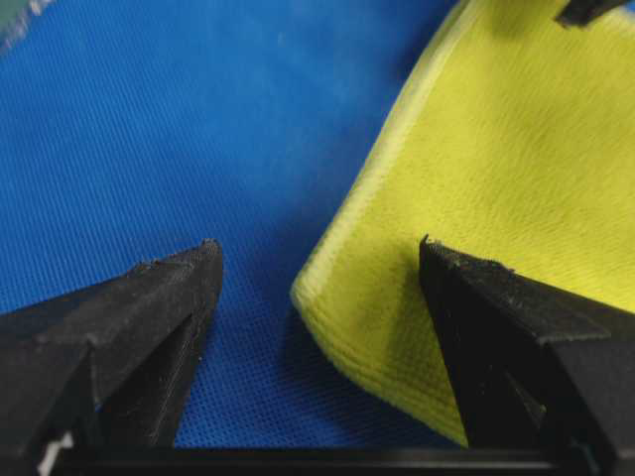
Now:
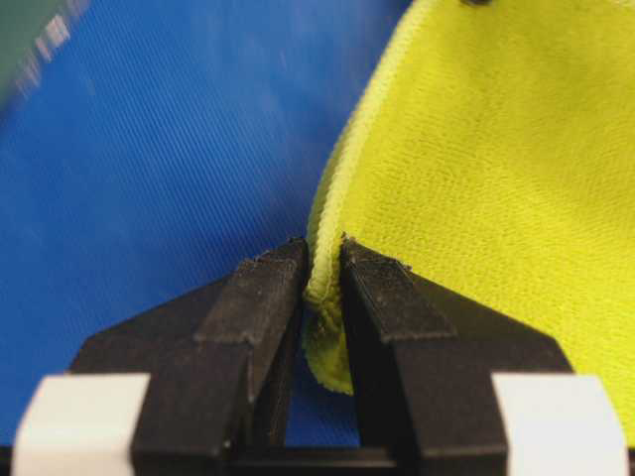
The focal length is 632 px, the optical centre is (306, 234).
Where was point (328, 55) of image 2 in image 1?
[319, 39]
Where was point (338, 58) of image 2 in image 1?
[329, 42]
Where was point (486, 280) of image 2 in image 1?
hidden
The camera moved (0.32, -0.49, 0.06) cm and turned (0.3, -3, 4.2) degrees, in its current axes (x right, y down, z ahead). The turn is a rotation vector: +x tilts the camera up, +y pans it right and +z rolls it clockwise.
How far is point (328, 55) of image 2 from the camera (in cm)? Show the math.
In image 1: (319, 39)
Lens distortion: small
With the camera's turn undone = (319, 39) rotated by (-0.3, 3, -4.2) degrees = (338, 41)
Parallax in y = 41 - 55 = -14 px
Pixels from centre = 41 - 234 = -193 px
Depth = (focal length * move down - pixels from centre * move ahead) / parallax = (632 * (-0.49) - (-193) * 0.06) / (-14) = (-309.68 - (-11.58)) / (-14) = -298.1 / (-14) = 21.3 cm
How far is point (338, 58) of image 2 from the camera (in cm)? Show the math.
In image 1: (329, 42)
Lens distortion: small
With the camera's turn undone = (329, 42) rotated by (-0.3, 3, -4.2) degrees = (348, 43)
Parallax in y = 43 - 58 = -15 px
Pixels from centre = 43 - 234 = -191 px
Depth = (focal length * move down - pixels from centre * move ahead) / parallax = (632 * (-0.49) - (-191) * 0.06) / (-15) = (-309.68 - (-11.46)) / (-15) = -298.22 / (-15) = 19.9 cm
